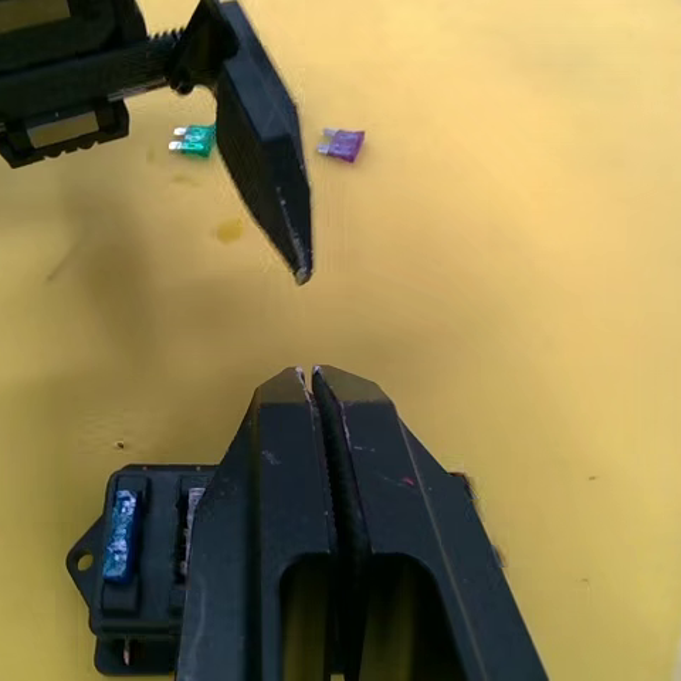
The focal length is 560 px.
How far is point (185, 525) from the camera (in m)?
0.129
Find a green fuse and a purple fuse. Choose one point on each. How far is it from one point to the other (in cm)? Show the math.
Green fuse: pixel (192, 139), depth ≈ 23.1 cm
Purple fuse: pixel (341, 142), depth ≈ 23.6 cm
Offset across the image ≈ 6.3 cm
Depth offset = 23.6 − 23.1 = 0.5 cm
Total distance = √(offset across the image² + depth offset²) = √(6.3² + 0.5²) = 6.3 cm
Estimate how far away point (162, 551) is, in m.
0.126
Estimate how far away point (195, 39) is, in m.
0.139
